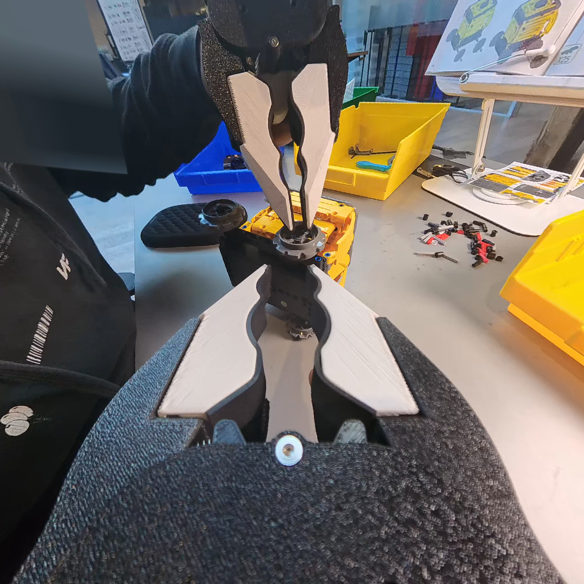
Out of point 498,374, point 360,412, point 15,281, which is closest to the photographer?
point 360,412

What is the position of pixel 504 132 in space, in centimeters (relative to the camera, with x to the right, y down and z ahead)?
(232.5, -174.7, 267.8)

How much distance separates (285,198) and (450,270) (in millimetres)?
262

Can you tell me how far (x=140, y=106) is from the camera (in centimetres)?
26.3

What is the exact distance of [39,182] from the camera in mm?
240

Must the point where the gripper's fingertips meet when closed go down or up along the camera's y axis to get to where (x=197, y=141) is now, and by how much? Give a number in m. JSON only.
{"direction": "up", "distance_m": 0.165}

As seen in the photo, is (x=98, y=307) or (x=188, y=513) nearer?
(x=188, y=513)

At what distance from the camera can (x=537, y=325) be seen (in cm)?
24.1

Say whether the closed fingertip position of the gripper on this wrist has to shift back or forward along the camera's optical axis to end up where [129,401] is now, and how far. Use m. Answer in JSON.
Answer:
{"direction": "back", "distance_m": 0.088}

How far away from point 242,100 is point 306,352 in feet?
0.70

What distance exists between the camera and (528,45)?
306 mm

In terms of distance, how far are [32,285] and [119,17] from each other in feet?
8.00

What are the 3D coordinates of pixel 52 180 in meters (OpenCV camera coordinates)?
(-0.255, -0.119, 0.262)

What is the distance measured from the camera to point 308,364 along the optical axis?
0.24 meters

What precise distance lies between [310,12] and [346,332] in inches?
7.64

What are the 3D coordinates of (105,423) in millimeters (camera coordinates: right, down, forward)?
(-46, 32, 60)

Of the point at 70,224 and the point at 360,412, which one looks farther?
the point at 70,224

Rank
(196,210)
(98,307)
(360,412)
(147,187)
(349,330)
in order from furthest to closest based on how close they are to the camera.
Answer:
(147,187)
(196,210)
(98,307)
(349,330)
(360,412)

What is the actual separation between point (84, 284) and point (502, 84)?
56.0 cm

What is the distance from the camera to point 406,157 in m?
0.45

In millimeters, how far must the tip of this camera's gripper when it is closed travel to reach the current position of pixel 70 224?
262

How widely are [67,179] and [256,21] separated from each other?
0.32m

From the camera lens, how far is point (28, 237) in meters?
0.20

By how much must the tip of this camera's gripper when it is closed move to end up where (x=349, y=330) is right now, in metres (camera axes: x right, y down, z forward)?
(0.021, 0.028, -0.064)

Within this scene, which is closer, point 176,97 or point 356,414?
point 356,414

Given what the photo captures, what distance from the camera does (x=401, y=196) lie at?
470mm

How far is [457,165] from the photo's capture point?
21.52 inches
